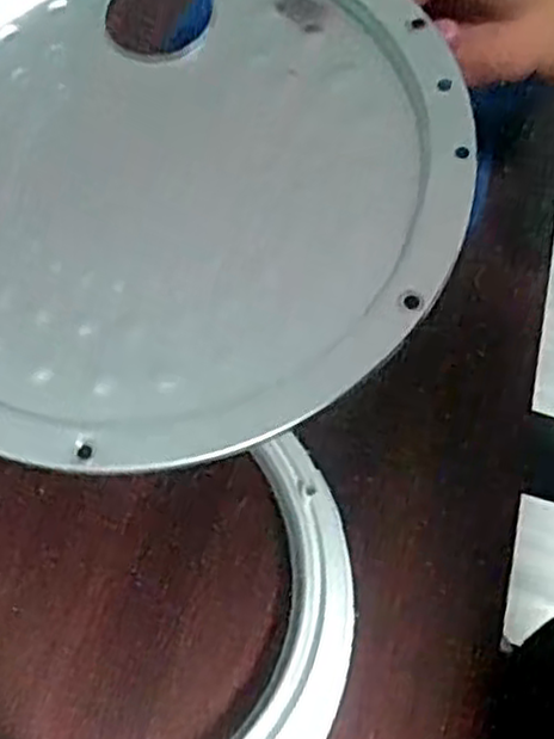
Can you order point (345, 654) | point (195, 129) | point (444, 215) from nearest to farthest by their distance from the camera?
1. point (444, 215)
2. point (195, 129)
3. point (345, 654)

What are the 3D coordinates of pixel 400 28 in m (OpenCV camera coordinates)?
(0.035, -0.098, 0.257)

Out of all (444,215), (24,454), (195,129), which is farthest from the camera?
(195,129)

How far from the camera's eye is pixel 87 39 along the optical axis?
27.2 cm

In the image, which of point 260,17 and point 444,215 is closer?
point 444,215

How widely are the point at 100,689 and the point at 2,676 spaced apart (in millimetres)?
32

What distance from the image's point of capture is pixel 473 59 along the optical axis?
318 millimetres

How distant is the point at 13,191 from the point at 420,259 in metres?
0.120

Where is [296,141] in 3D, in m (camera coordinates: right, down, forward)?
(0.005, -0.066, 0.257)

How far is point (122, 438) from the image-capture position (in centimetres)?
21.4

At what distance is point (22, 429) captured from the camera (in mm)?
214

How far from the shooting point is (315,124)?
10.12 inches

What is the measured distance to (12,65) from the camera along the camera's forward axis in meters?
0.271

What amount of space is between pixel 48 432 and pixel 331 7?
15.4cm

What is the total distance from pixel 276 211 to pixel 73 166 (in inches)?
2.52

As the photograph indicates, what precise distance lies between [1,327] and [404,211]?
0.114m

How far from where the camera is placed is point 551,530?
49.2cm

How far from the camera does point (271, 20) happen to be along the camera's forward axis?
270mm

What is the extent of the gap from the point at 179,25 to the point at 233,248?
3.11 inches

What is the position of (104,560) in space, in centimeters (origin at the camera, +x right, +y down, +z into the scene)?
(-6.1, 6.7, 29.7)

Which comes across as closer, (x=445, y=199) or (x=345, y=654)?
(x=445, y=199)

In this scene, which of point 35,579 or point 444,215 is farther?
point 35,579

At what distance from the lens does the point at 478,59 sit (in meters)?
0.318
